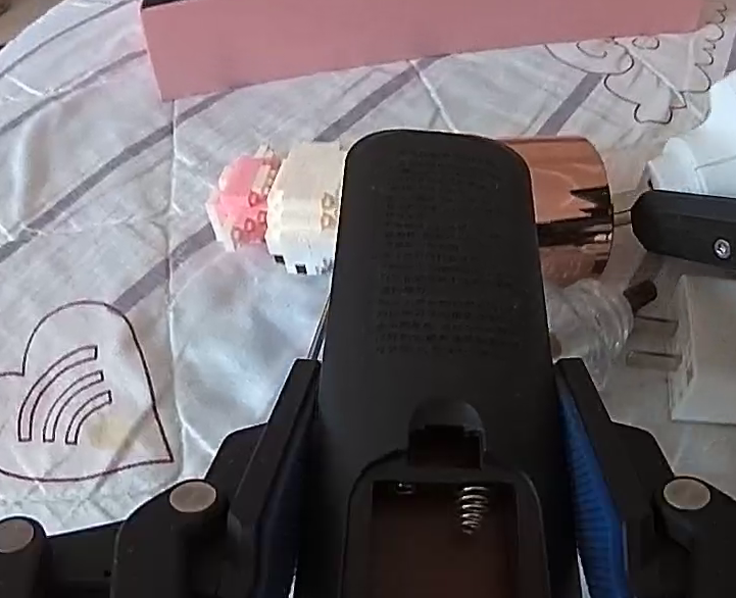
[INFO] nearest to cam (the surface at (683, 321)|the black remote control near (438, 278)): The black remote control near (438, 278)
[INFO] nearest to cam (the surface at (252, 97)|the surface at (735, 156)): The surface at (735, 156)
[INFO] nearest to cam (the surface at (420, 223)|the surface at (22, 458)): The surface at (420, 223)
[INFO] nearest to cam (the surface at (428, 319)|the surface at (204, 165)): The surface at (428, 319)
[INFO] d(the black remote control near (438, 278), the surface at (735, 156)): 4.3 in
